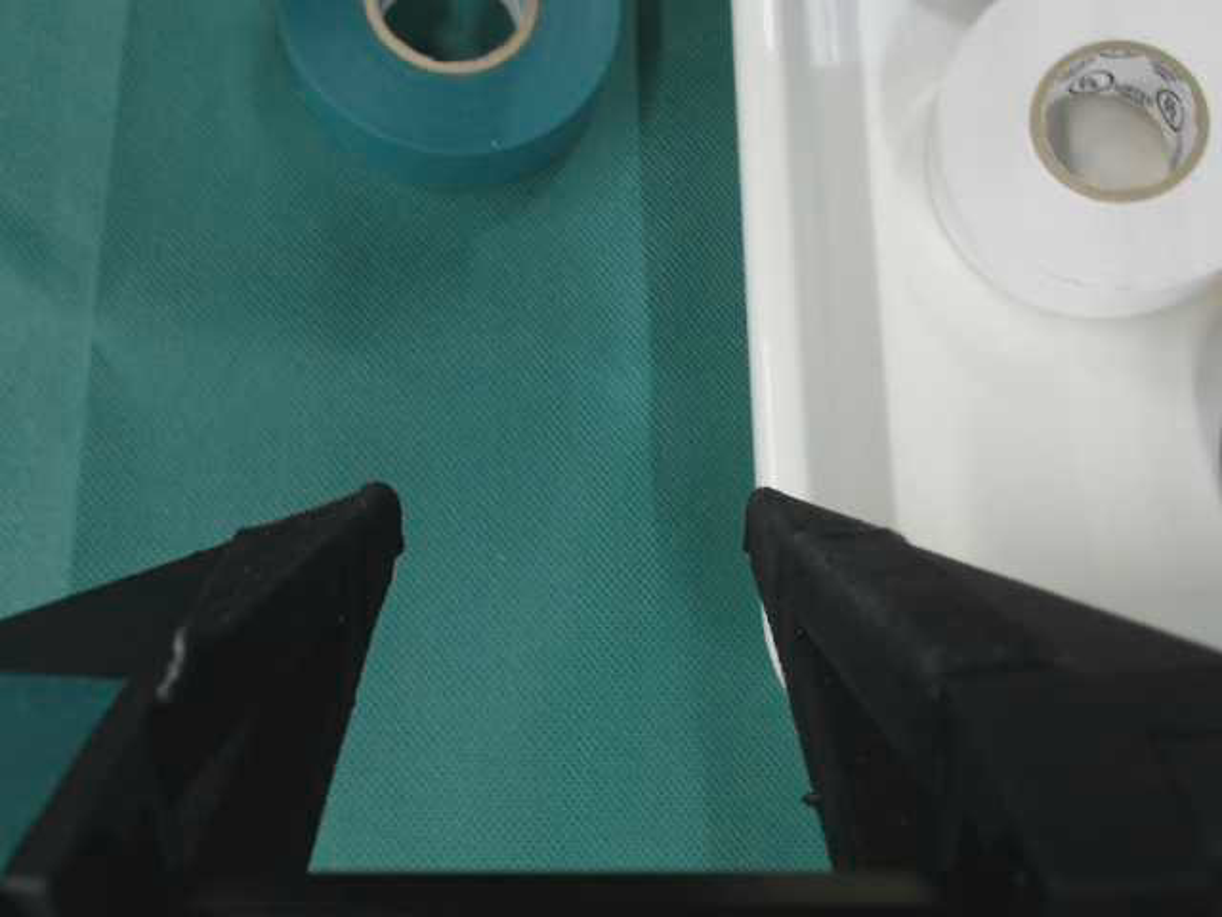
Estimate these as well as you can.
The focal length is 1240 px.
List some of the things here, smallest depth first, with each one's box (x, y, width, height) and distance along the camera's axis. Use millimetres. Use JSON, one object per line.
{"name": "teal tape roll", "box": [279, 0, 345, 185], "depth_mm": 258}
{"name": "white plastic tray", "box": [733, 0, 489, 646], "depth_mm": 278}
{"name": "white tape roll", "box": [930, 0, 292, 317], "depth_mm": 282}

